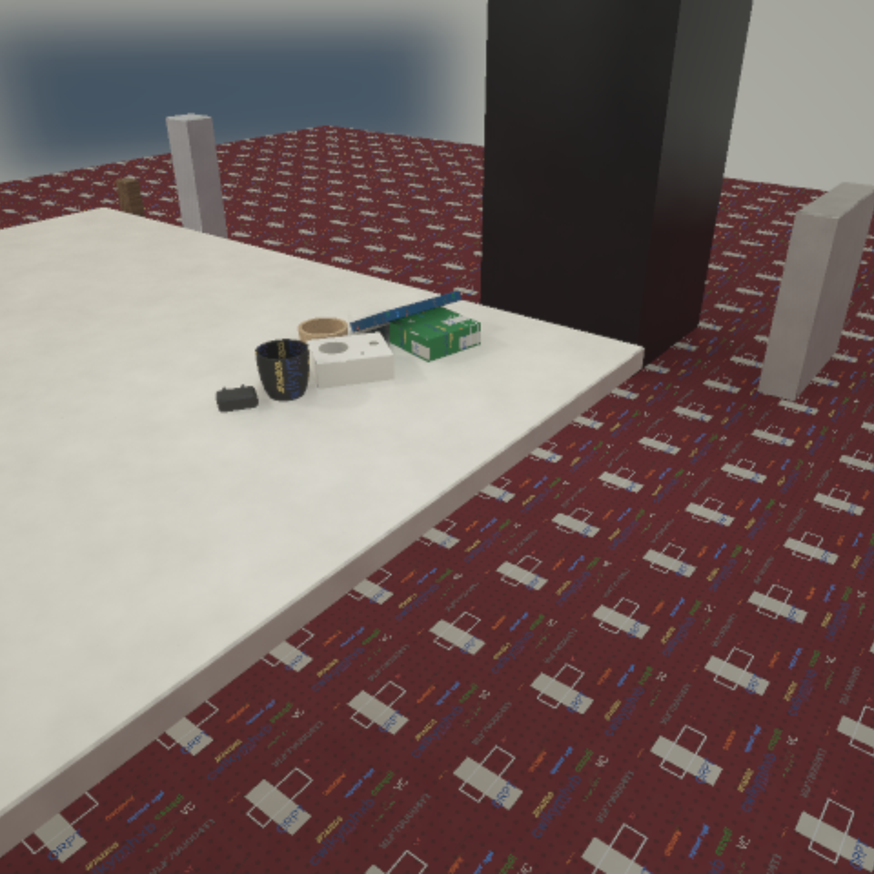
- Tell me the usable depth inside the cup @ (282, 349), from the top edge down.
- 4.6 cm
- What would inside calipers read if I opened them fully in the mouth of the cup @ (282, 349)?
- 5.0 cm
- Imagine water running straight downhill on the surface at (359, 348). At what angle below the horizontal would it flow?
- 1°
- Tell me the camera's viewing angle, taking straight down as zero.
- 60°
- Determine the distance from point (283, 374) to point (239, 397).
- 5.0 cm
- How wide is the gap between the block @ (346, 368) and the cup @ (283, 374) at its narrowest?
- 0.7 cm
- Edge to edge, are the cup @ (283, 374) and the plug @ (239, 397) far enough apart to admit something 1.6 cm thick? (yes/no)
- no
